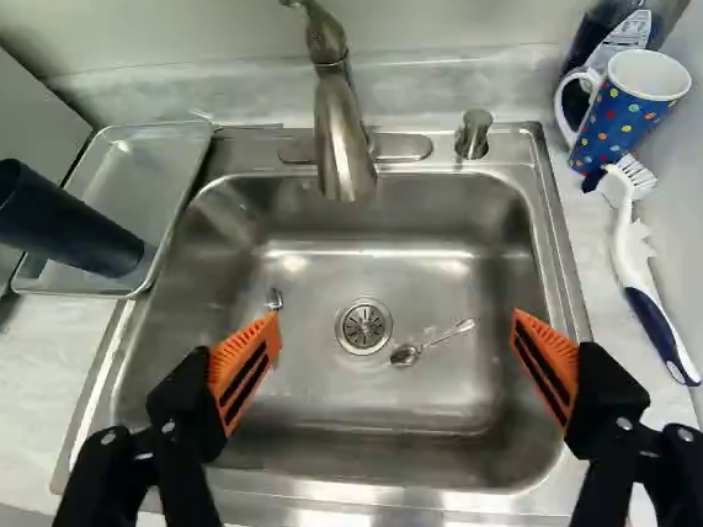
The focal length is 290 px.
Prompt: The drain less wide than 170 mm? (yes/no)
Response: Yes

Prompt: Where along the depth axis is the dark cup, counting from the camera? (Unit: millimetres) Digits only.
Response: 337

